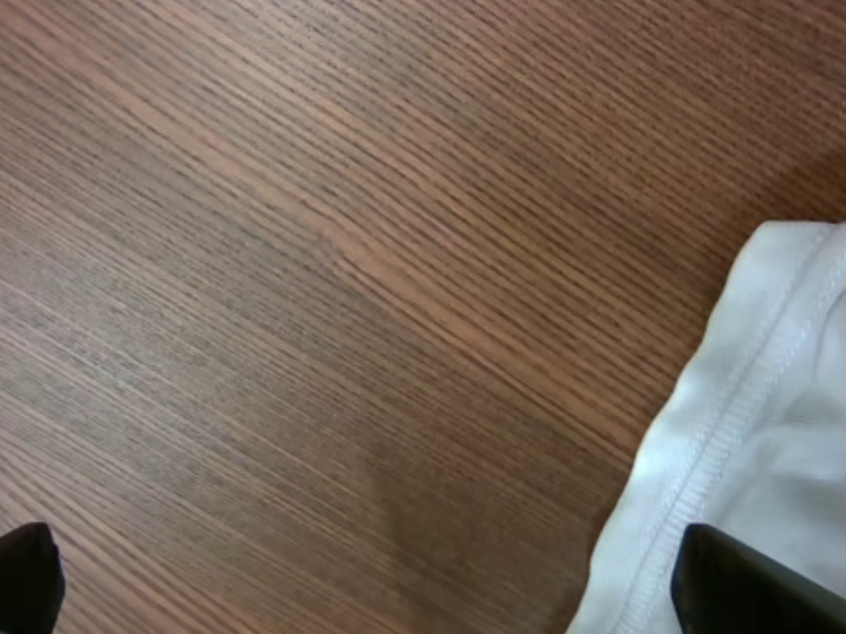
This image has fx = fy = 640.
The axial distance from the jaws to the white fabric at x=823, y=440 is 61 mm.
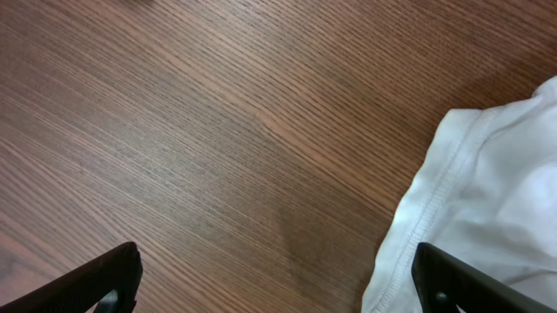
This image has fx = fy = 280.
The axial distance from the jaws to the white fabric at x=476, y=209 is 56 mm.
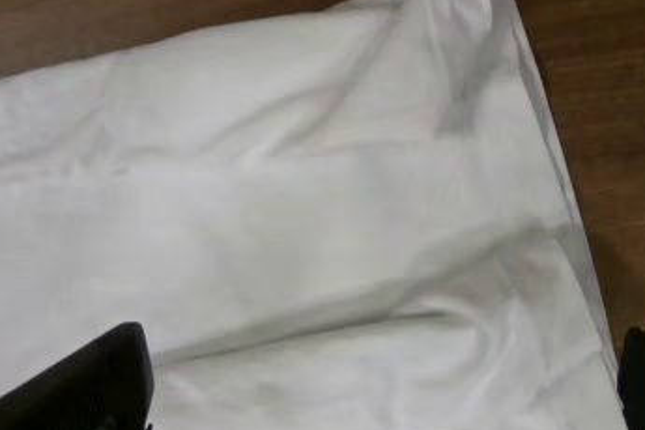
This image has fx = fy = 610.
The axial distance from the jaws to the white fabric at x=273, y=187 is 151 mm.
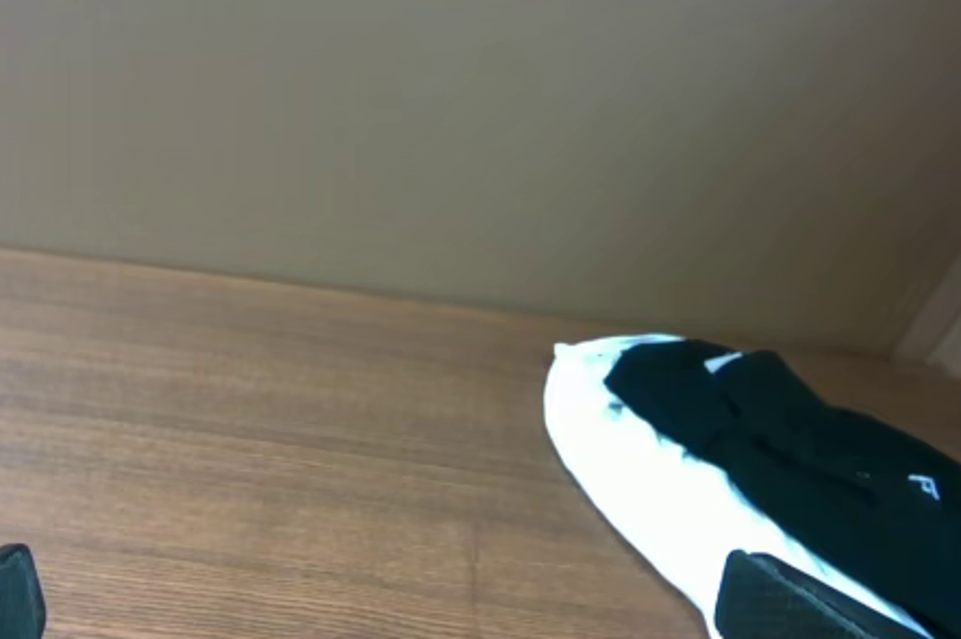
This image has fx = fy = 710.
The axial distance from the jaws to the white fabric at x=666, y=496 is 258 mm.
